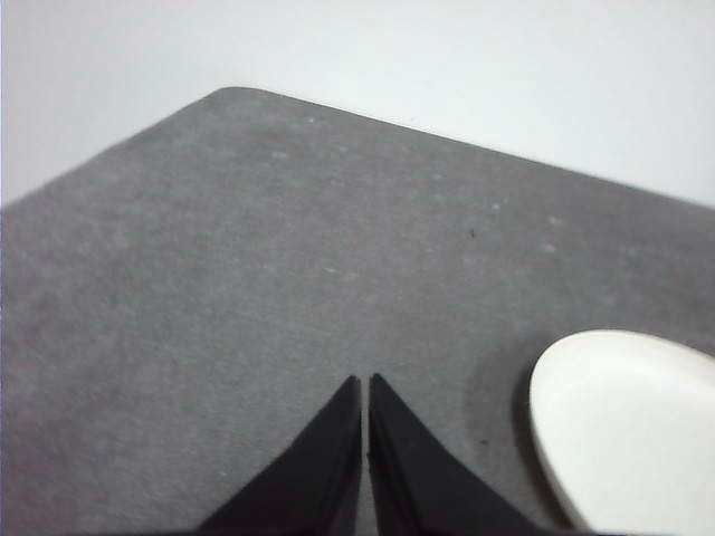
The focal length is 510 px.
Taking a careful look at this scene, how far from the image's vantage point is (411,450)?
86 mm

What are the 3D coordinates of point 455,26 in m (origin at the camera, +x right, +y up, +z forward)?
(0.111, 0.302, 0.634)

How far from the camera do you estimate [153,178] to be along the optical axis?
0.429 m

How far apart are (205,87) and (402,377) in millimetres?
568

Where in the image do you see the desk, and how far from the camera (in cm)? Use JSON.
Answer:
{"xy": [235, 96], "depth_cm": 65.6}

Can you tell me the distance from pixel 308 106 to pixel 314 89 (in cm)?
2.5

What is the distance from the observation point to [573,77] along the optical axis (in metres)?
0.649

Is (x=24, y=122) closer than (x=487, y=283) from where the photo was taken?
No

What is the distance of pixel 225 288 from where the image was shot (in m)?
0.329

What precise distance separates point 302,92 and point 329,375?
51.1 cm

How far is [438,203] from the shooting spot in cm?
51.9

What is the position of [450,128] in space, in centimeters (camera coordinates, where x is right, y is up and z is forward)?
(11.6, 19.2, 69.8)

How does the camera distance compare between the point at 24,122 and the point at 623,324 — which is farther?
the point at 24,122

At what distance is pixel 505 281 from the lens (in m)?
0.417

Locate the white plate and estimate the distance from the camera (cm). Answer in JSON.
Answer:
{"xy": [631, 430], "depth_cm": 30.3}

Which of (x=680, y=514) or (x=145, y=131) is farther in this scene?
(x=145, y=131)

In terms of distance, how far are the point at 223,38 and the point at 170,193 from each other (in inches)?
13.83

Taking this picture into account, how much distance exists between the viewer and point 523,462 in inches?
10.55

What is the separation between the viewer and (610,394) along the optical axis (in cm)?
32.4
